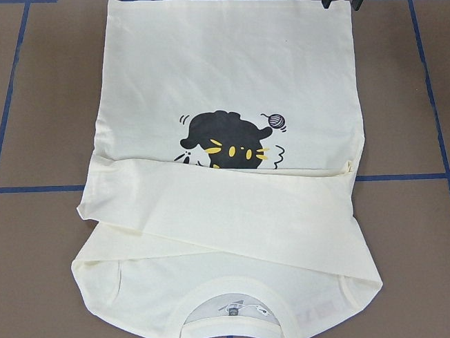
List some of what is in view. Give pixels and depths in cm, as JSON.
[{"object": "cream long-sleeve cat shirt", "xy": [222, 204], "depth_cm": 81.2}]
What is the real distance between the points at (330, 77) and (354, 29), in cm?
12.5
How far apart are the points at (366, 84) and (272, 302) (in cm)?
44.1
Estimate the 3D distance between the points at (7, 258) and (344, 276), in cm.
54.4
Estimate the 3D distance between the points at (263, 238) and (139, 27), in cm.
48.6
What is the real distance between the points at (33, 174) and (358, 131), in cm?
58.2
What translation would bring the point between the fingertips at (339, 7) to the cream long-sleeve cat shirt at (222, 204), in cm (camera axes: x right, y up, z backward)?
-21.0, -35.1, 6.6
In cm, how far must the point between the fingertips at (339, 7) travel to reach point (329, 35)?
9.9
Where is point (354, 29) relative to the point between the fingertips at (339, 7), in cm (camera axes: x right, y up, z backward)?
4.8, -2.2, -9.9
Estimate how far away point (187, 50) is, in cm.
94.2
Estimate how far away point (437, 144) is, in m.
0.88
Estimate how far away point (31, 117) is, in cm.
87.2
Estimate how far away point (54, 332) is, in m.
0.72
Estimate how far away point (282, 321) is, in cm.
74.1
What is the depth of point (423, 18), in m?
1.01
